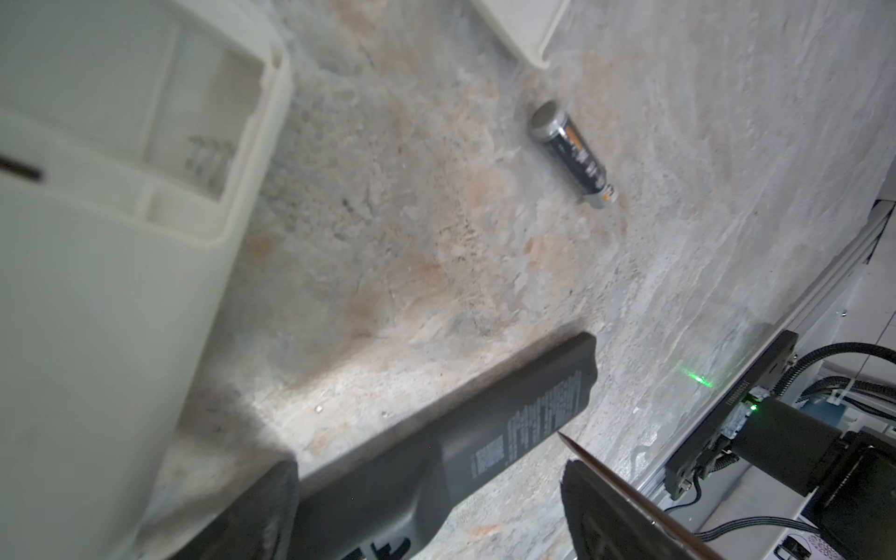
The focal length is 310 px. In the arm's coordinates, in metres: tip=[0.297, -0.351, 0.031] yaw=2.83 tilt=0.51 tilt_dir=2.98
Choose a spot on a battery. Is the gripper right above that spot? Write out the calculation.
Battery: at (552, 129)
Spot straight below the gripper: (400, 428)
Gap right in the image ≈ 0.046 m
Gap up in the image ≈ 0.091 m
Image right, in the arm's axes = (cos(yaw), sin(yaw)) = (cos(2.83), sin(2.83)) = (-0.952, 0.307)
Image up, in the arm's axes = (-sin(yaw), cos(yaw)) = (-0.307, -0.952)
Move = gap right · image right + gap up · image up = 0.046 · (-0.952, 0.307) + 0.091 · (-0.307, -0.952) = (-0.072, -0.073) m
Target = tip + move = (0.297, -0.351) + (-0.072, -0.073) = (0.225, -0.424) m
Length of the move = √((-0.072)² + (-0.073)²) = 0.103 m
Lined up (within 0.02 m)? 0.103 ≥ 0.02, so no
